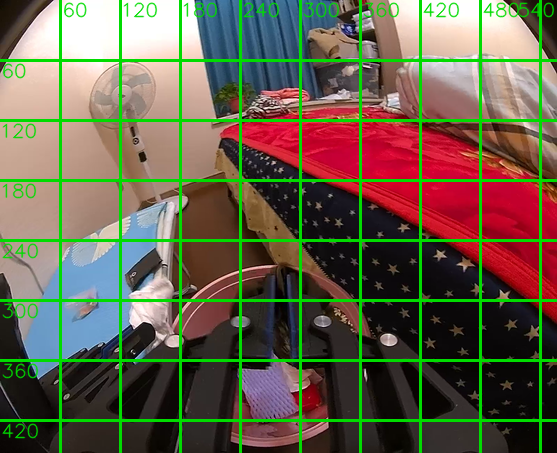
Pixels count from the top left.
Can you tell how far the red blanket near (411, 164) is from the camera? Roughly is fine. Around 21 centimetres.
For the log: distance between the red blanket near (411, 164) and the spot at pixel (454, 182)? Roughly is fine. Roughly 6 centimetres in a straight line.
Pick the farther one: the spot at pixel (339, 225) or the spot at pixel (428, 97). That would be the spot at pixel (428, 97).
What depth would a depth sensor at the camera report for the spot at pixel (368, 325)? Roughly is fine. The depth is 22 centimetres.
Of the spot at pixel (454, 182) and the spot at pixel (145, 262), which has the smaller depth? Looks like the spot at pixel (454, 182).
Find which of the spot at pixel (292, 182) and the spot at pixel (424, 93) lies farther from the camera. The spot at pixel (424, 93) is further.
